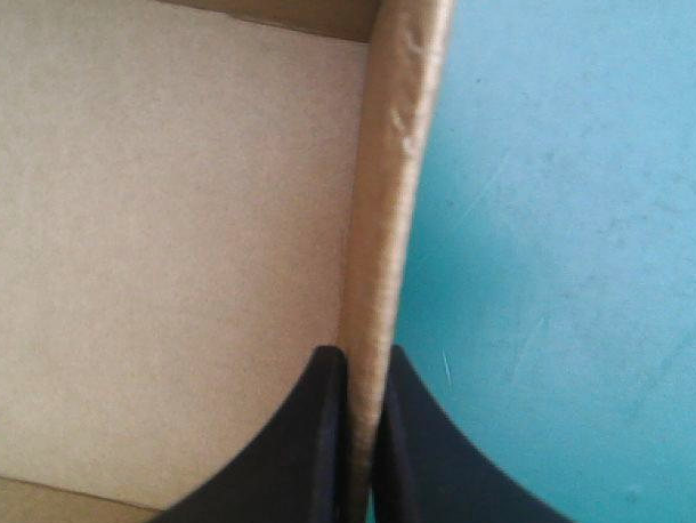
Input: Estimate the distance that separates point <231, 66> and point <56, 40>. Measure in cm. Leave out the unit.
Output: 5.2
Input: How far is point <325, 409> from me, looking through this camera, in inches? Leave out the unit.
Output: 3.6
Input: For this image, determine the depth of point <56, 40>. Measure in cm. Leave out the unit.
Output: 16.6
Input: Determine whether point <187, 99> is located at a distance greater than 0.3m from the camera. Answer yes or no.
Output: no
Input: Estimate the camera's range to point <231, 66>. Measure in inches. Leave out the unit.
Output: 6.4
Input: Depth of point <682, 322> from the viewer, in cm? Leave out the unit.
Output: 17.7
